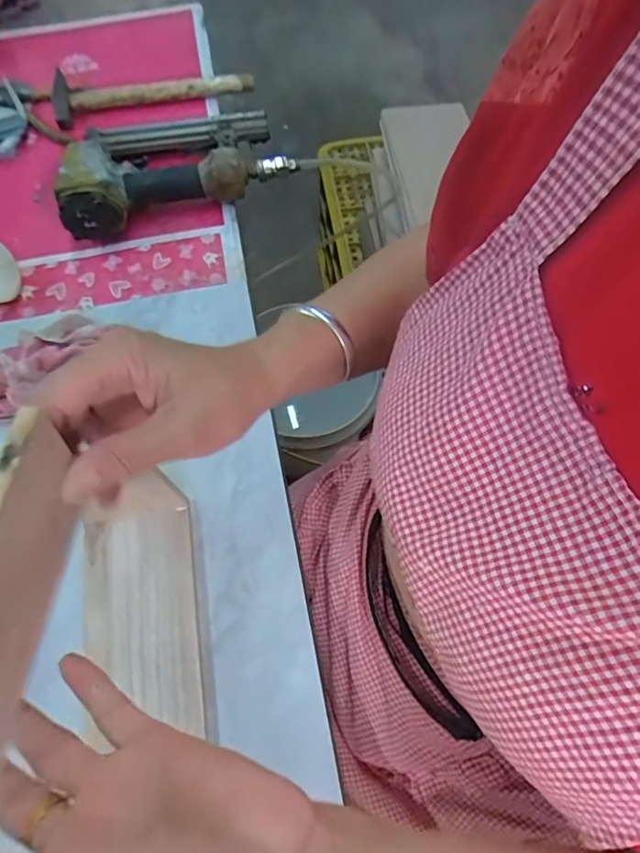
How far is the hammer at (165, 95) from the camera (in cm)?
66.1
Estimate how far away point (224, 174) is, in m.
0.547
